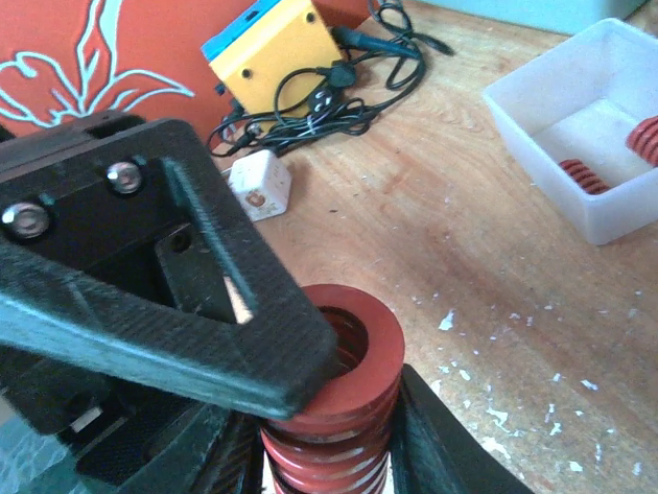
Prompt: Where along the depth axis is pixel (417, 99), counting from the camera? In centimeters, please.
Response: Somewhere near 48.2 centimeters.

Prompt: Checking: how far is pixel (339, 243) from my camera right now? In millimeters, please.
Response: Roughly 420 millimeters from the viewpoint.

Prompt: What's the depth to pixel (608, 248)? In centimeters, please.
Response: The camera is 29.4 centimeters from pixel (608, 248).

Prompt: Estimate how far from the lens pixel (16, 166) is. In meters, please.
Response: The depth is 0.084 meters.

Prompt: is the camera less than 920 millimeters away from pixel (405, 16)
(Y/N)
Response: Y

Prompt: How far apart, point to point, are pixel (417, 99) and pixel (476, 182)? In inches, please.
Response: About 6.2 inches.

